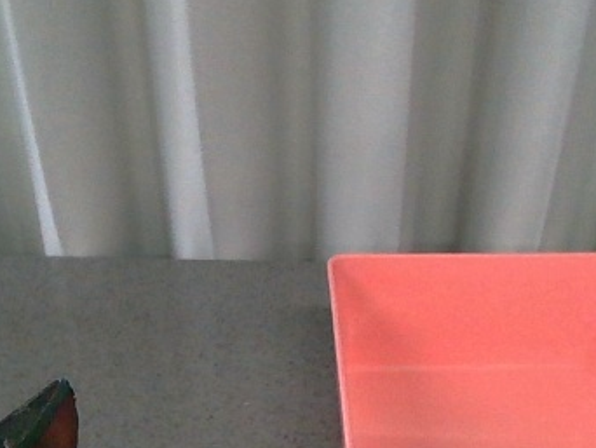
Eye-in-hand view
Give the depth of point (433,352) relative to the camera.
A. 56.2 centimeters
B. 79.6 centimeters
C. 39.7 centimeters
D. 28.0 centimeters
A
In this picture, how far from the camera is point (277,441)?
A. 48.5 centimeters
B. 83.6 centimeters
A
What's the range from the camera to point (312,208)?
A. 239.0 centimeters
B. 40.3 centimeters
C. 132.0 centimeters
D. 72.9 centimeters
D
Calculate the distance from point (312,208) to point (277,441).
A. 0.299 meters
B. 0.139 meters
A
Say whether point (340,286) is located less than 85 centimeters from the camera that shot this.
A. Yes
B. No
A
